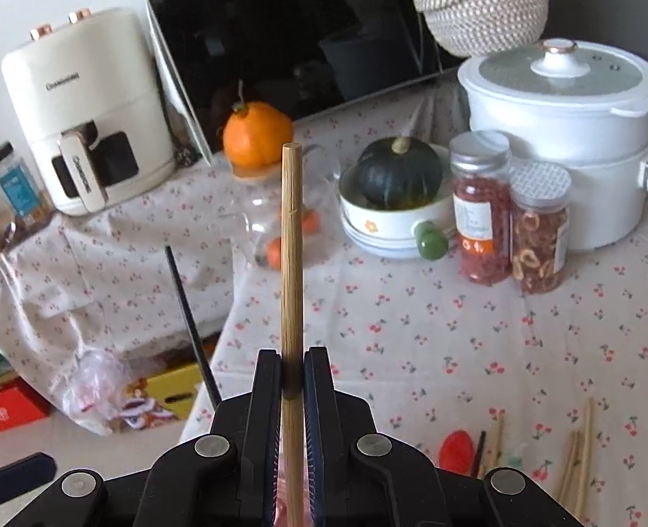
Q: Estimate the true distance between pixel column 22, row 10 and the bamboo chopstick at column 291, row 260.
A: about 87.4 cm
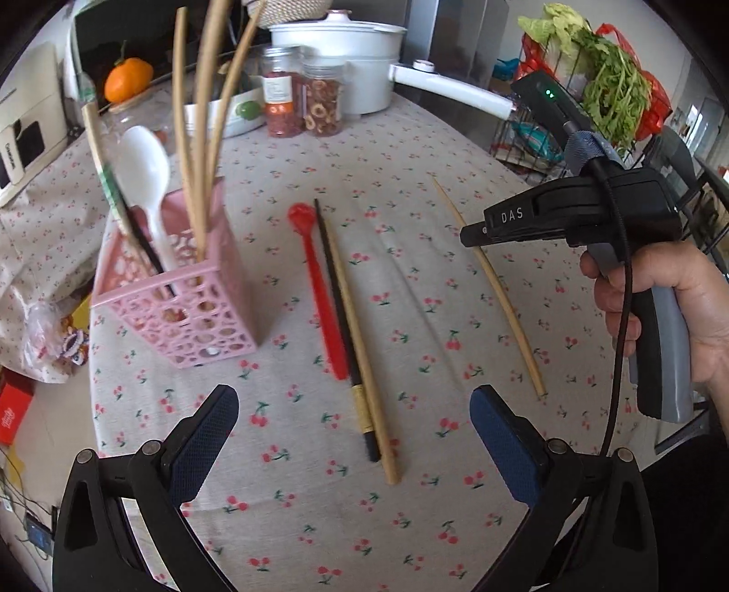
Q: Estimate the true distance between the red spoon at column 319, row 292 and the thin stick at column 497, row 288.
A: about 16.2 cm
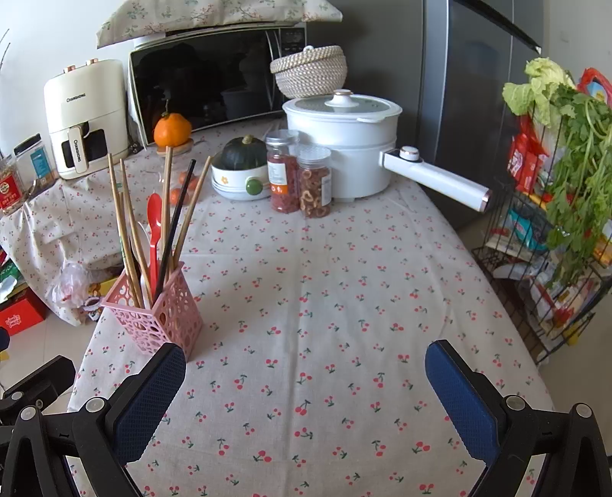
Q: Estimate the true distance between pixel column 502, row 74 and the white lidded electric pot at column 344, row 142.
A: about 73.3 cm
